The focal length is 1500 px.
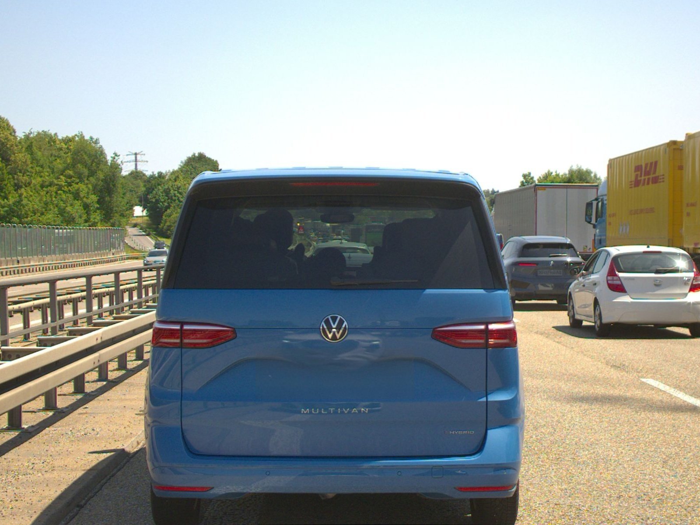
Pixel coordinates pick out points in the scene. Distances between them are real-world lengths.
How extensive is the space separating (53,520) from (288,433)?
5.20 ft

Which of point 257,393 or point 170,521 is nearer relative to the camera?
point 257,393

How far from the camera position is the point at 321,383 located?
7.05 meters

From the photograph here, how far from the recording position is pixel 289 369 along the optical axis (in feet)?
23.2

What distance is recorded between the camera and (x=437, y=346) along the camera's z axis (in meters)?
7.05

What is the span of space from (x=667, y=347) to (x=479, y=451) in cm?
1542

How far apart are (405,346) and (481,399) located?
442 mm

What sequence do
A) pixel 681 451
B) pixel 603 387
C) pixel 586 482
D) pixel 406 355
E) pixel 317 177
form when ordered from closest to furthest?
pixel 406 355, pixel 317 177, pixel 586 482, pixel 681 451, pixel 603 387

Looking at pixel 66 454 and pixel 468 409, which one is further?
pixel 66 454

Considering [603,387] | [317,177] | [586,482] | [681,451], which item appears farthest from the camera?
[603,387]

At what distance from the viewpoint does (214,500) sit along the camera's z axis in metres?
7.03

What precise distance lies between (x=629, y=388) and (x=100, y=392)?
218 inches

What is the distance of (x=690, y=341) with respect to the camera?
2309 cm

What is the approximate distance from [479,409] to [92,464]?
3.56m

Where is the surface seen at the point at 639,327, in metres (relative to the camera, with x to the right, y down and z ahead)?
(4.69, 1.05, 24.23)

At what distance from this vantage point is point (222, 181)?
25.4 feet

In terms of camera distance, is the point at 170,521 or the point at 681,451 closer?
the point at 170,521

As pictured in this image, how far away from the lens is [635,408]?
545 inches

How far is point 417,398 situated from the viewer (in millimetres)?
7065

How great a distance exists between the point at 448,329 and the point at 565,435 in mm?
5095

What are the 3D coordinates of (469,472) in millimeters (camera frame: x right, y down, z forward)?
(557, 972, 6973)

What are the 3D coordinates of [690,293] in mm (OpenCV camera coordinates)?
(5376, 493, 23639)

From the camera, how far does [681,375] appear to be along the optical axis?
56.6ft
